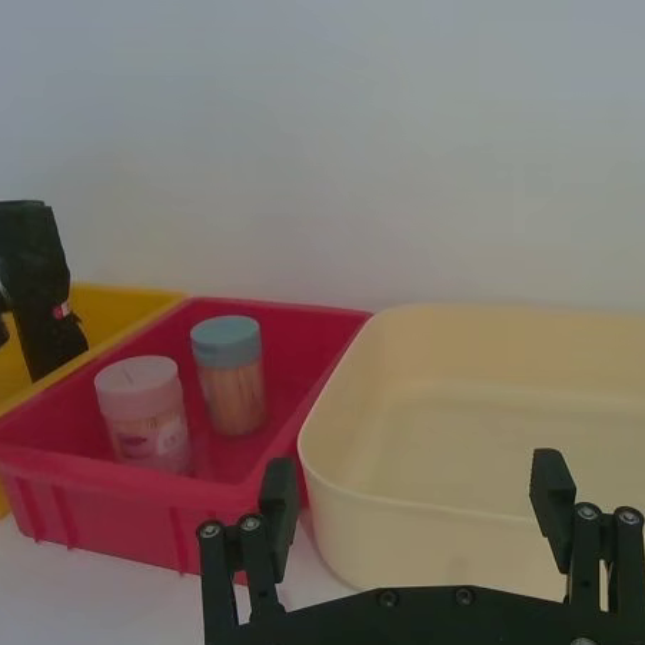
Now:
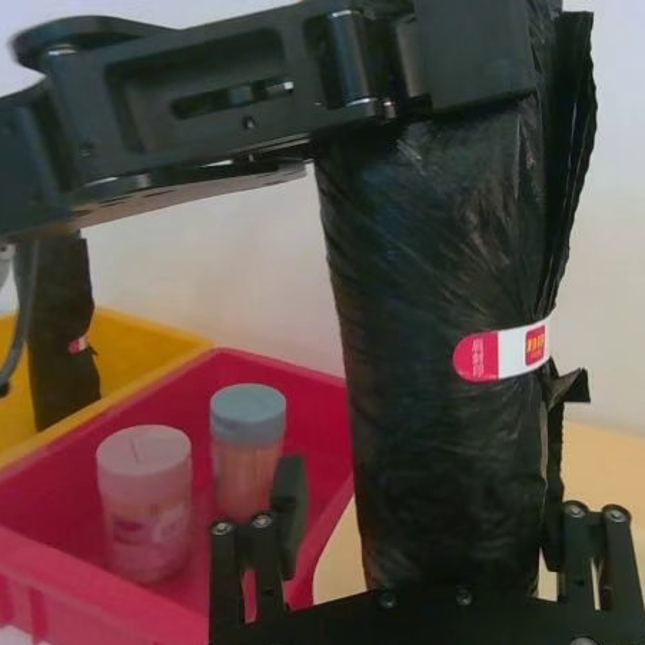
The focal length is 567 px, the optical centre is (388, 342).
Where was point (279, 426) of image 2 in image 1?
[257, 347]
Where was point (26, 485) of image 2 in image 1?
[36, 420]
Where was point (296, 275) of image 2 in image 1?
[254, 221]
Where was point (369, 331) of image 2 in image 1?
moved
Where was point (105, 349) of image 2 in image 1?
[87, 316]
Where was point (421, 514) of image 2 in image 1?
moved
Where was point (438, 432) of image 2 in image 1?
moved
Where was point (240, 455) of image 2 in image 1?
[225, 376]
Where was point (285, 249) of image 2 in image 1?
[239, 198]
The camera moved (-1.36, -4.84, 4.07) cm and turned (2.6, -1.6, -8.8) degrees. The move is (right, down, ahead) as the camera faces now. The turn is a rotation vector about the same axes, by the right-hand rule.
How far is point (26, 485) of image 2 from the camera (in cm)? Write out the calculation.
In image 1: (36, 420)
Lens distortion: small
With the camera's turn undone = (36, 420) rotated by (-2.6, 1.6, 8.8) degrees = (46, 392)
Parallax in y = 392 − 485 = -93 px
Pixels from centre = 392 − 342 = 50 px
Depth = (focal length × move down − pixels from centre × move ahead) / parallax = (567 × (-4.84) − 50 × 4.07) / (-93) = (-2744.28 − 203.5) / (-93) = -2947.78 / (-93) = 31.7 cm
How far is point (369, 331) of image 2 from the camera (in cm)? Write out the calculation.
In image 1: it moved, so can't triangulate
Depth ≈ 11.4 cm
